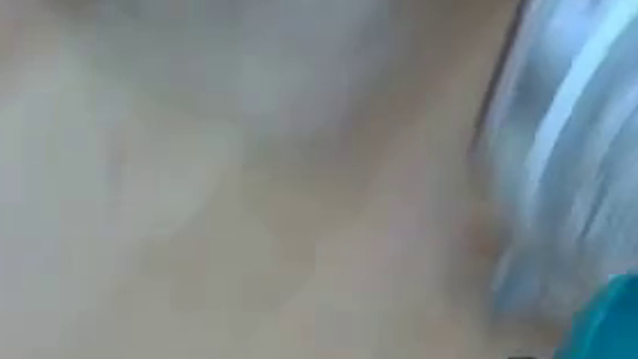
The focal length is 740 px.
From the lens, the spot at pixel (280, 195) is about thirty-one centimetres away.
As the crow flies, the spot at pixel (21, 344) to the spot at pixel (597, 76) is twenty-two centimetres.
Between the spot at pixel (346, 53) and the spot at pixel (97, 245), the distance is thirteen centimetres.
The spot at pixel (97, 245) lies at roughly thirty centimetres from the camera.
